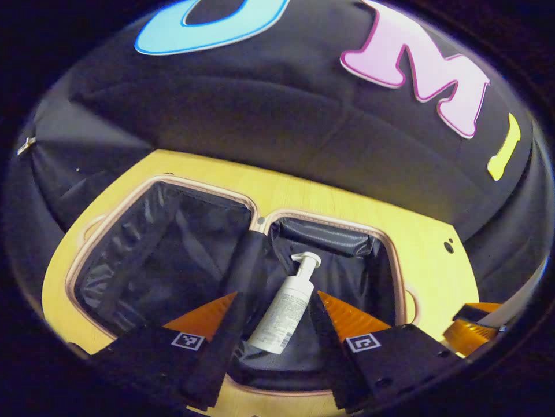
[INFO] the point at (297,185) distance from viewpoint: 46.9cm
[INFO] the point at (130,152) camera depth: 40.8cm
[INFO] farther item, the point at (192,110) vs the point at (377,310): the point at (192,110)
